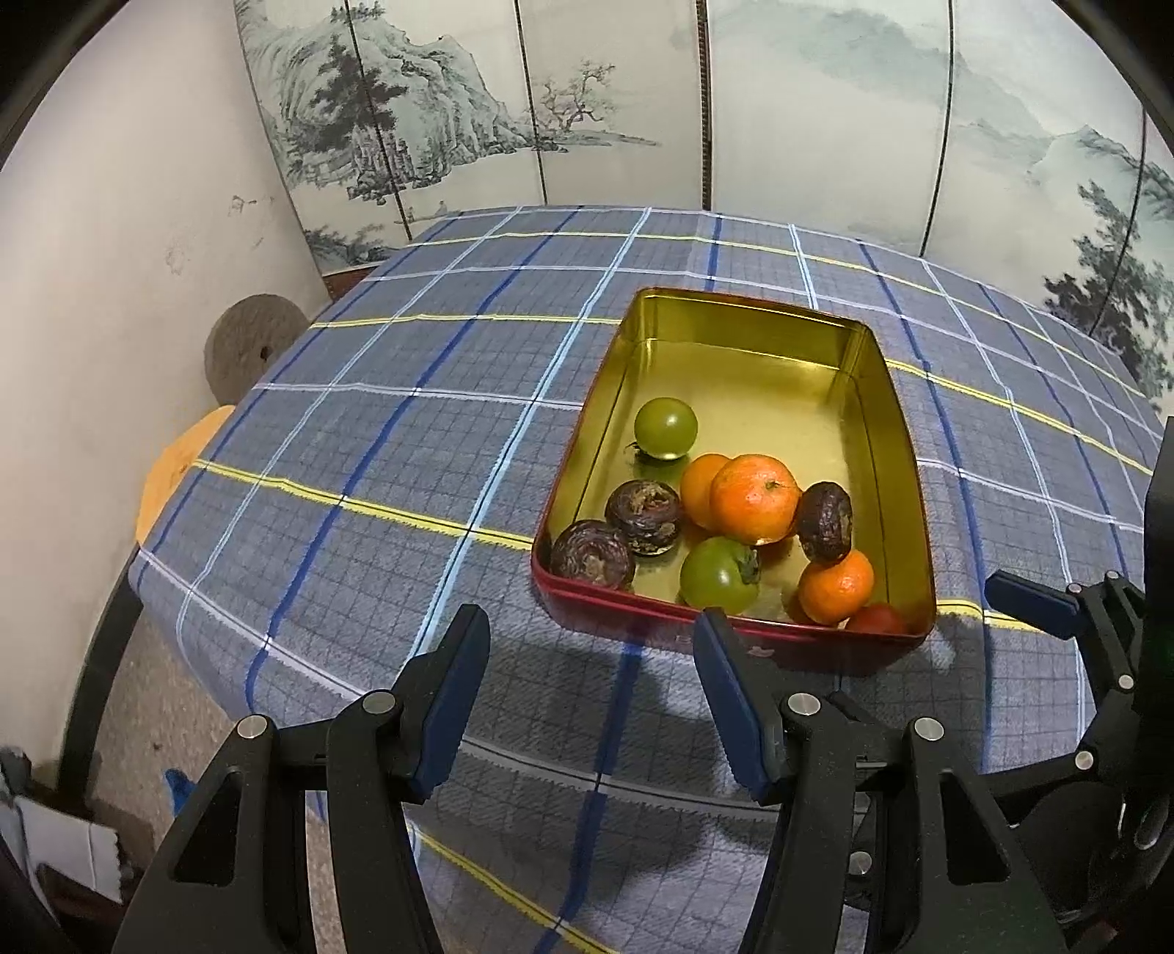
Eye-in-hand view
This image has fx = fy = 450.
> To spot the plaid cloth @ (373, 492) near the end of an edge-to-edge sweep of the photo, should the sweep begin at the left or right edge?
right
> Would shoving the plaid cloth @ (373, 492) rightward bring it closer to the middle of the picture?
yes
